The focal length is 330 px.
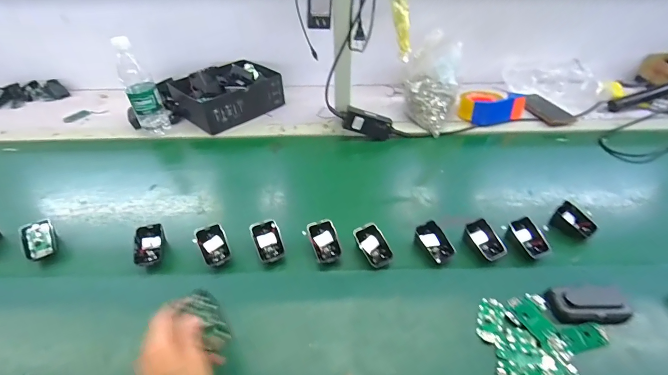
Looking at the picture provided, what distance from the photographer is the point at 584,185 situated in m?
0.829

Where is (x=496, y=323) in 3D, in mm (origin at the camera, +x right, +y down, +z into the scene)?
(230, 193, 471)

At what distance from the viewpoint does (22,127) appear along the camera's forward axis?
2.875 feet

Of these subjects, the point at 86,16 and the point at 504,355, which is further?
the point at 86,16

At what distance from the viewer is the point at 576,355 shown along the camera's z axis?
0.426 meters

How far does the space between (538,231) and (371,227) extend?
28.6 cm

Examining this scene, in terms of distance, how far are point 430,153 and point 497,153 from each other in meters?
0.170

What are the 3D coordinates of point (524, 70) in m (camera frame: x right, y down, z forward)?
(0.581, -0.357, 1.013)

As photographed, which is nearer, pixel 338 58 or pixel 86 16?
pixel 338 58

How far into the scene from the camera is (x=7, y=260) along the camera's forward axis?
0.576m

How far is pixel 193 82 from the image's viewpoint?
861mm

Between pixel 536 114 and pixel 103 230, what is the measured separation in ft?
3.524

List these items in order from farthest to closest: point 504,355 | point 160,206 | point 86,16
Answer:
1. point 86,16
2. point 160,206
3. point 504,355

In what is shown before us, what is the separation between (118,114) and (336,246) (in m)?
0.761

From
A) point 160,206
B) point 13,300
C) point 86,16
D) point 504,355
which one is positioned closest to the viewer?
point 504,355

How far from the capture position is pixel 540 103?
955 mm

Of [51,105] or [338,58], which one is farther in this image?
[51,105]

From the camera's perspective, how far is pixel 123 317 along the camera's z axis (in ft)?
1.702

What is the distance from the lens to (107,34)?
3.207 feet

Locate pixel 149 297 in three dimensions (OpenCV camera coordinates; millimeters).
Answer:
(-303, 182, 547)

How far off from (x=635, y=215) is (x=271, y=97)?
3.310 feet

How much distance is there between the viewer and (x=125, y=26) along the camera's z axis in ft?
3.217

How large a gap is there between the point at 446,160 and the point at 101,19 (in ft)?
3.457
